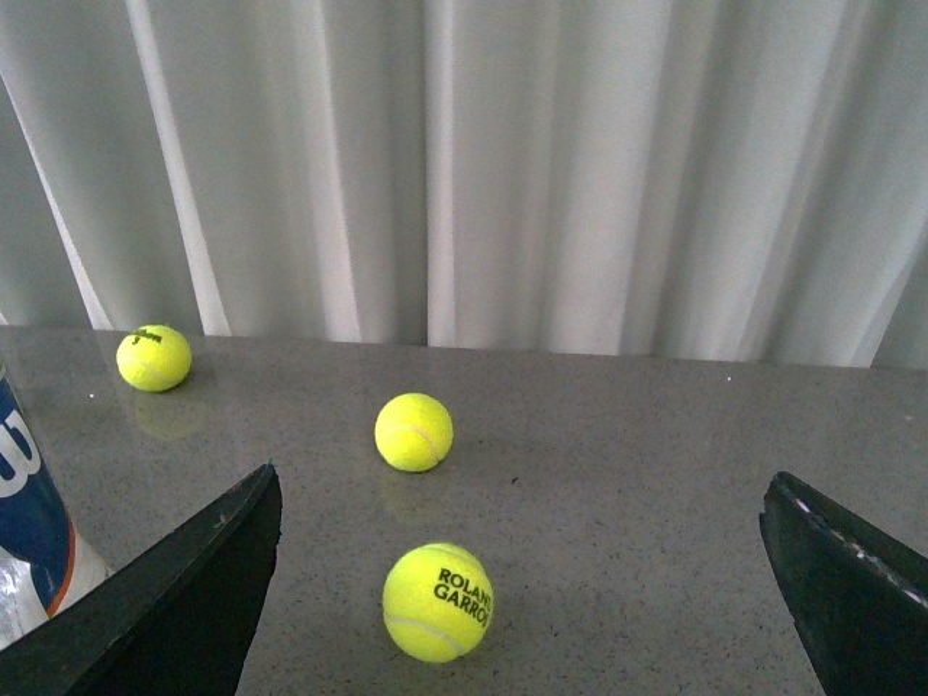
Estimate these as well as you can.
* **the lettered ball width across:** 66 millimeters
